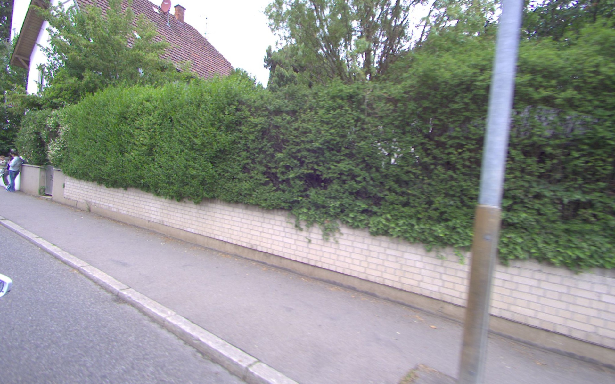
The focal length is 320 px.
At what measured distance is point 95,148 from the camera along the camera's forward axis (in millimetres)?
8245

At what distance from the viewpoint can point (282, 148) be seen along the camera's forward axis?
5731 mm

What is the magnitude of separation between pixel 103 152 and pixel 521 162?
891 cm

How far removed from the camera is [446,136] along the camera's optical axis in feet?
12.6

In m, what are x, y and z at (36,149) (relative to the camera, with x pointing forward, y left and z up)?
(11.22, 9.66, 1.74)

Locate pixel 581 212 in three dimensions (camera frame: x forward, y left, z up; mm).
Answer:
(3573, -3077, -123)

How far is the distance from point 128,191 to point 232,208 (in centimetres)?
377

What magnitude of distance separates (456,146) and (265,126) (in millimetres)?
3071

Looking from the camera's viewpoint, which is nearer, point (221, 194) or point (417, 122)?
point (417, 122)

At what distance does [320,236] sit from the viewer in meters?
4.99

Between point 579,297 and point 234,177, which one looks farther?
point 234,177

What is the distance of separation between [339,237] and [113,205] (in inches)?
269

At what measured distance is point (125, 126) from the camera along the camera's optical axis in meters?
7.23

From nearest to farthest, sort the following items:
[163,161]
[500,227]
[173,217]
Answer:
[500,227]
[163,161]
[173,217]

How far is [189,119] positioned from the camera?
6.10 meters

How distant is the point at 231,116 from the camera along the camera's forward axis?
561 cm

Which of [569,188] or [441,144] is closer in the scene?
[569,188]

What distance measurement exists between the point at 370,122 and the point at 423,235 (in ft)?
5.22

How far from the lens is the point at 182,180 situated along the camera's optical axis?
21.2 ft

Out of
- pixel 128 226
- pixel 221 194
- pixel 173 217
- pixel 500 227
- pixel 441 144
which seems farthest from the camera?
pixel 128 226

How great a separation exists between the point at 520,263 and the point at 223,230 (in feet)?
15.8

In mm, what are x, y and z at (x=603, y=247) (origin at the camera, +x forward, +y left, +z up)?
(3121, -2913, -444)

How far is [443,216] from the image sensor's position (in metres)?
4.04
